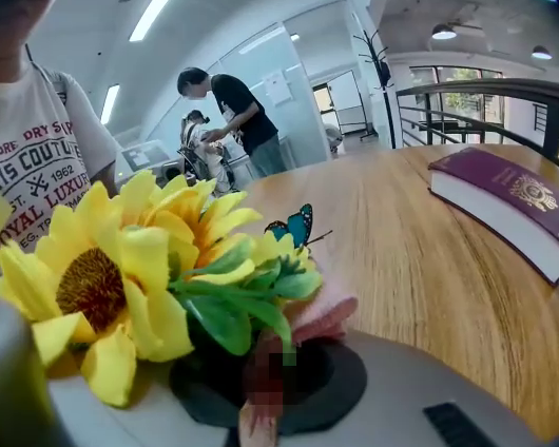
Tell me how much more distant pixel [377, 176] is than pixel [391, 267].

15.8 cm

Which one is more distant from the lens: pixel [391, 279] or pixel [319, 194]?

pixel [319, 194]

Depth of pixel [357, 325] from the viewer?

11.2 cm

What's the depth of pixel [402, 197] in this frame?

21.5 cm

